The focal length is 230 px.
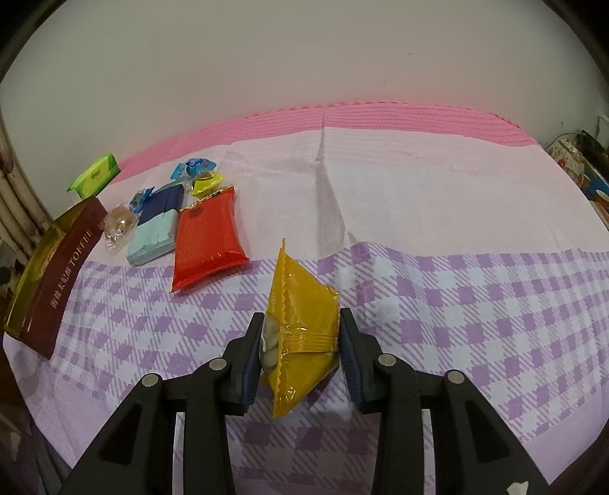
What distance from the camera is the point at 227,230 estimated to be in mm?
174

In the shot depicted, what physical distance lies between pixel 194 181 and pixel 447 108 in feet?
1.619

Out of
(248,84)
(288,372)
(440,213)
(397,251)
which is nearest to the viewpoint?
(288,372)

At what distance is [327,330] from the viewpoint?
91 mm

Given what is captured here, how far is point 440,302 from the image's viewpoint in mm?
122

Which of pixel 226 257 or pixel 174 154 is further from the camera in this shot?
pixel 174 154

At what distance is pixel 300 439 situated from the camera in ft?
0.281

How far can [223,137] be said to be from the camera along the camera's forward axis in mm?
368

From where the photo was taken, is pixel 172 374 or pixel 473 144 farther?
pixel 473 144

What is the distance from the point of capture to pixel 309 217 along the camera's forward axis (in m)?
0.185

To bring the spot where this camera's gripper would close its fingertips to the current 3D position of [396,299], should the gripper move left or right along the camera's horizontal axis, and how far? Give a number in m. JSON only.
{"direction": "right", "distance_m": 0.050}

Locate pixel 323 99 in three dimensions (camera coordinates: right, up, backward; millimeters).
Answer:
(42, 325, -399)

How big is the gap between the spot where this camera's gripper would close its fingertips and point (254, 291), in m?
0.041

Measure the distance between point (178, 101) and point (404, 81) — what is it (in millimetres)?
492

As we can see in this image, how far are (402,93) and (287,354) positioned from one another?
51.9cm

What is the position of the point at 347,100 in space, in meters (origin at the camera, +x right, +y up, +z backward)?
(0.090, 0.324, -0.395)

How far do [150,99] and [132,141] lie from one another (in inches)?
5.52

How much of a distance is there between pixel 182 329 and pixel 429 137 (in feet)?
1.214

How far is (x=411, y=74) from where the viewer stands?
327 mm

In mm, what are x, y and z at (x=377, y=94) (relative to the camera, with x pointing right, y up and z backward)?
(151, 337, -377)

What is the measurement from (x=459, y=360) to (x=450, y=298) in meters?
0.040

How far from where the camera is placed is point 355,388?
0.066 metres

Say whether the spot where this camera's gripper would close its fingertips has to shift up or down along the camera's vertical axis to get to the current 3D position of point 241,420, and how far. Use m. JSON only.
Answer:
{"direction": "down", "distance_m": 0.044}

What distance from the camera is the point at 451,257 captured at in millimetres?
140

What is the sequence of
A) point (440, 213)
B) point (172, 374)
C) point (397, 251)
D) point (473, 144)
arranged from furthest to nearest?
point (473, 144) > point (440, 213) > point (397, 251) > point (172, 374)

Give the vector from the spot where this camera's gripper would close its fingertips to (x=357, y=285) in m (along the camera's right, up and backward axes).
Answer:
(0.030, 0.021, -0.003)
